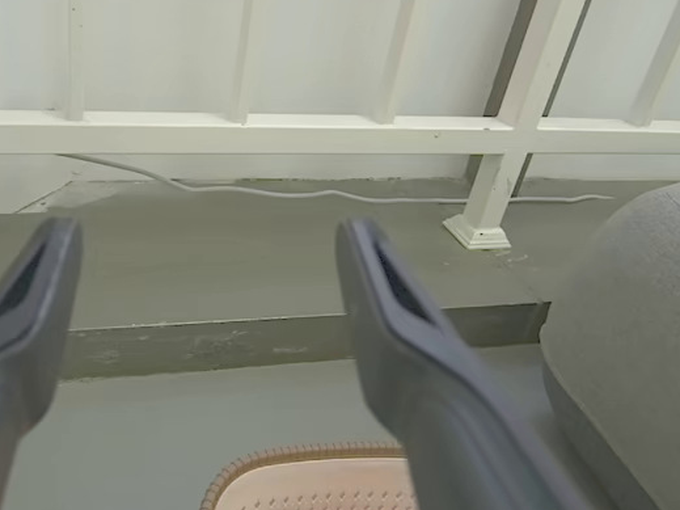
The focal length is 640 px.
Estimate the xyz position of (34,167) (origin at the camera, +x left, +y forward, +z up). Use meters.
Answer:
(0.445, 0.872, 0.128)

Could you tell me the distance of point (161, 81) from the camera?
946mm

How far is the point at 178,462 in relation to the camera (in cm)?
65.7

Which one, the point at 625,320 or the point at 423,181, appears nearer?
the point at 625,320

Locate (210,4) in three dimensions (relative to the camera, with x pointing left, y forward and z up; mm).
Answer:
(187, 911, 371)

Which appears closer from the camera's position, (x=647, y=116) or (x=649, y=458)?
(x=649, y=458)

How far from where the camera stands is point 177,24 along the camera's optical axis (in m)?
0.906

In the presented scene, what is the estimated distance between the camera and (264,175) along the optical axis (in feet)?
3.430

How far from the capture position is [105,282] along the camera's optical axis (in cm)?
74.1

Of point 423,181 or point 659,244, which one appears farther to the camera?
point 423,181

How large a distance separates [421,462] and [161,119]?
69.5 centimetres

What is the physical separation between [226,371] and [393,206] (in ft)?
1.342

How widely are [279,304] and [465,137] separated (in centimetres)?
33.1

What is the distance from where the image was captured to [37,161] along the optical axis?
0.874 metres

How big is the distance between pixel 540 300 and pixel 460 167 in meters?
0.316

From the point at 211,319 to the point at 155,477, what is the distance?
184mm

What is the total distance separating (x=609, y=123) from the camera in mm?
996

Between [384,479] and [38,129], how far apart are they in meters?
0.492

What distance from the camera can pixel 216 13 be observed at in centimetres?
92.2

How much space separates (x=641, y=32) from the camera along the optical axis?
110.1 cm

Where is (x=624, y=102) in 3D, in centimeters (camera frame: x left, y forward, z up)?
(-45.8, 116.4, 25.4)
